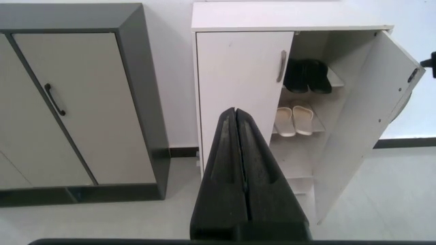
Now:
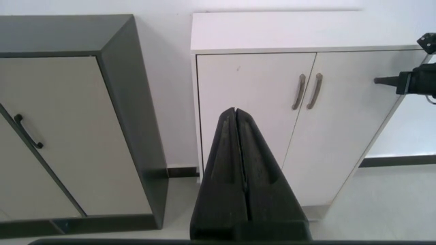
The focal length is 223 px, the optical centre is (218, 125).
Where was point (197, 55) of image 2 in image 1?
[196, 32]
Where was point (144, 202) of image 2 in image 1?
[149, 173]
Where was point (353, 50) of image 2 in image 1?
[325, 30]
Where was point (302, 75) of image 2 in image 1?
[283, 51]
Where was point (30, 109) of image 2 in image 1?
[57, 79]
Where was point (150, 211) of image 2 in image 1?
[155, 181]
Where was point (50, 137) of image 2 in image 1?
[72, 106]
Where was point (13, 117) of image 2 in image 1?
[43, 85]
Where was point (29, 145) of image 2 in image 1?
[53, 111]
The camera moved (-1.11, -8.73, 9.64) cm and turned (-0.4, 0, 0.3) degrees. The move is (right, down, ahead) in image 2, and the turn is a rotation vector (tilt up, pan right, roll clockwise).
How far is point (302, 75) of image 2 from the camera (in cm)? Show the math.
In image 1: (283, 51)
Lens distortion: small
Corrected for the turn = (283, 51) rotated by (0.4, 0, -0.3) degrees = (283, 49)
Disparity in y = 49 - 75 = -26 px
Pixels from centre = 49 - 125 = -76 px
Depth = (focal length · move down - pixels from centre · move ahead) / disparity = (223 · (-8.73) - (-76) · 9.64) / (-26) = (-1946.79 - (-732.64)) / (-26) = -1214.15 / (-26) = 46.7 cm
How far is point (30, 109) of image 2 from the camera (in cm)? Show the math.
In image 1: (57, 79)
Lens distortion: small
Corrected for the turn = (57, 79) rotated by (0.4, 0, -0.3) degrees = (57, 78)
Disparity in y = 78 - 109 = -31 px
Pixels from centre = 78 - 125 = -47 px
Depth = (focal length · move down - pixels from centre · move ahead) / disparity = (223 · (-8.73) - (-47) · 9.64) / (-31) = (-1946.79 - (-453.08)) / (-31) = -1493.71 / (-31) = 48.2 cm
